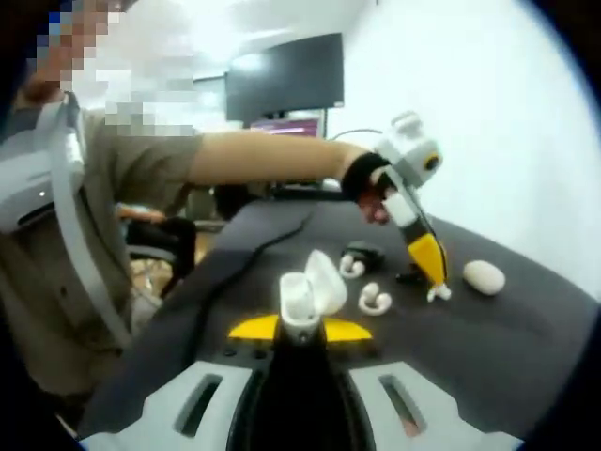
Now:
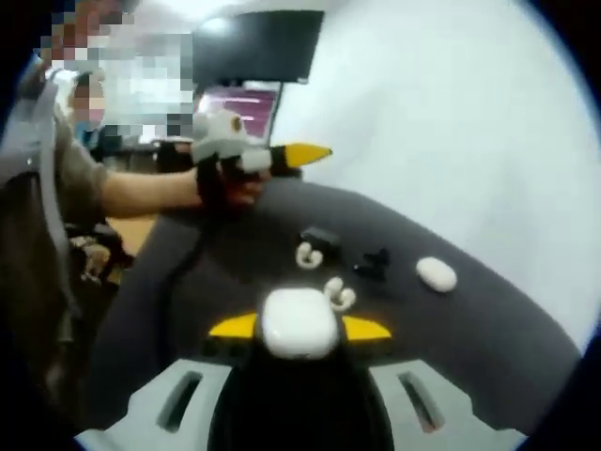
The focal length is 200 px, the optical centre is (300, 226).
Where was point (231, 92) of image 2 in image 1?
[276, 124]
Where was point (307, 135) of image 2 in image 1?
hidden
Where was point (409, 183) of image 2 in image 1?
[458, 191]
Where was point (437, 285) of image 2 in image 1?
[482, 288]
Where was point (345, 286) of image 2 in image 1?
[381, 291]
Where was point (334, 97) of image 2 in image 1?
[375, 115]
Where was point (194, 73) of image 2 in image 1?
[237, 110]
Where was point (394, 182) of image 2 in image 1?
[444, 192]
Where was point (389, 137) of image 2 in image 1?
hidden
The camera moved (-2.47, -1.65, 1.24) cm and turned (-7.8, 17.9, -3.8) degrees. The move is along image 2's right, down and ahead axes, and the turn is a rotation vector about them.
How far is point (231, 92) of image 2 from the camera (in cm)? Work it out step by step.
Same point in image 1: (276, 124)
Lens distortion: too large to triangulate
Depth ≈ 67.9 cm
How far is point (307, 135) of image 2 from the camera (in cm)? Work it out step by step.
Same point in image 1: hidden, so can't triangulate
Depth ≈ 140.9 cm
